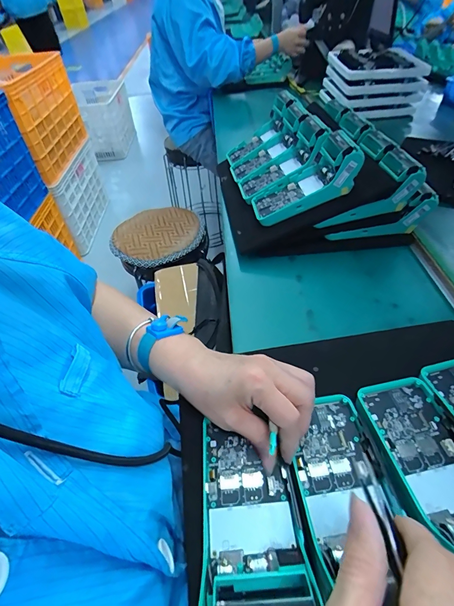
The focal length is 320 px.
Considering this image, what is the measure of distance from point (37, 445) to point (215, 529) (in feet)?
0.565

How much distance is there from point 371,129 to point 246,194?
9.28 inches

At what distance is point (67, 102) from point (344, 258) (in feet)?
5.517

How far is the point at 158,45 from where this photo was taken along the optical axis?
1115mm

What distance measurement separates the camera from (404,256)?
514mm

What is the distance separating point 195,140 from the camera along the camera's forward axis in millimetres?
1242

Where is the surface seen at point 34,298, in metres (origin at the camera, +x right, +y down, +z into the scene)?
(-0.129, -0.003, 0.217)

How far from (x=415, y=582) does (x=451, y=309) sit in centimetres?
37.3

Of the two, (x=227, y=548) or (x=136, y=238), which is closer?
(x=227, y=548)

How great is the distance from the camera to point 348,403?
12.83 inches

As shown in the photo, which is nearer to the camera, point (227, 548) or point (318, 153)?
point (227, 548)

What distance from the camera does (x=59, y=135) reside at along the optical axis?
151.4 cm

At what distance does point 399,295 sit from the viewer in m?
0.460

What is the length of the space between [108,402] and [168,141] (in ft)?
4.630

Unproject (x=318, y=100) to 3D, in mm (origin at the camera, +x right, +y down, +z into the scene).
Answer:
(281, -623, 994)

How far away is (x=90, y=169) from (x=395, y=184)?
178.5 cm

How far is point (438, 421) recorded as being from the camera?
0.313 meters

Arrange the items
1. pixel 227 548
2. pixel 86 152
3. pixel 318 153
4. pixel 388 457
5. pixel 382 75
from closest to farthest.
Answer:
1. pixel 227 548
2. pixel 388 457
3. pixel 318 153
4. pixel 382 75
5. pixel 86 152

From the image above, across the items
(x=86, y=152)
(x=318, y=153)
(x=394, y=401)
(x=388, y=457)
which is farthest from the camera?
(x=86, y=152)

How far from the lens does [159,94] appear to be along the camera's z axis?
1.237 metres

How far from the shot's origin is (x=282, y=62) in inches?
44.00

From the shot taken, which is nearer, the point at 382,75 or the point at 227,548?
the point at 227,548

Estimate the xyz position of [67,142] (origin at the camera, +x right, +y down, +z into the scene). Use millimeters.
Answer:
(-788, -793, 1601)
